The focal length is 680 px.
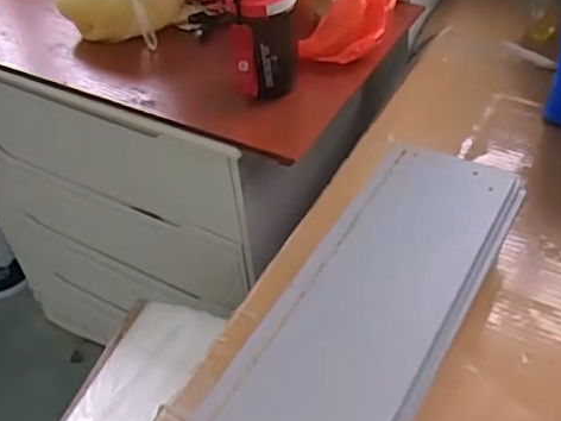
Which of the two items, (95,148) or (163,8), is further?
(95,148)

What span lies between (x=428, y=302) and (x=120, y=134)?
79.1 cm

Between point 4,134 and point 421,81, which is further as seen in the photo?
point 4,134

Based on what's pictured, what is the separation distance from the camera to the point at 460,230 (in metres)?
0.640

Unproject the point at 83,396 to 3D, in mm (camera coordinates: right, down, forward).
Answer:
(-256, 242, 895)

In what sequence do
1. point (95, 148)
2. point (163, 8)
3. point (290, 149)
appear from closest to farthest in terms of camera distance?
point (290, 149), point (163, 8), point (95, 148)

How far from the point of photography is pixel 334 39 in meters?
0.942

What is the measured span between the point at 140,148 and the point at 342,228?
69.7cm

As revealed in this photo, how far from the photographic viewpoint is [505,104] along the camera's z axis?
0.918 metres

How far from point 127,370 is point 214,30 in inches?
20.31

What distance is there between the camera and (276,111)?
927 millimetres

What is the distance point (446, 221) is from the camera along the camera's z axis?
64.6 centimetres

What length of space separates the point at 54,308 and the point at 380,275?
1.260 m

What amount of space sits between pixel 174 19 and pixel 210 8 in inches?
2.41

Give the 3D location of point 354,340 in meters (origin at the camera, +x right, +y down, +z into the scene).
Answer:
(0.068, 0.119, 0.627)

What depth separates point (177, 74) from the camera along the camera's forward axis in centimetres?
105.1

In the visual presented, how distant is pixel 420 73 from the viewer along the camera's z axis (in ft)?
3.247

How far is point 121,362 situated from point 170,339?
0.237ft

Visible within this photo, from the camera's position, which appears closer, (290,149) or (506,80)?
(290,149)

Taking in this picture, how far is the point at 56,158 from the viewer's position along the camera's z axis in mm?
1338

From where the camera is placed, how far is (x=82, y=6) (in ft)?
3.289

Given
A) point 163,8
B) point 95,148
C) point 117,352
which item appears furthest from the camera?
point 95,148

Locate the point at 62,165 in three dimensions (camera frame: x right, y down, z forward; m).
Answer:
(-0.430, -0.088, 1.344)
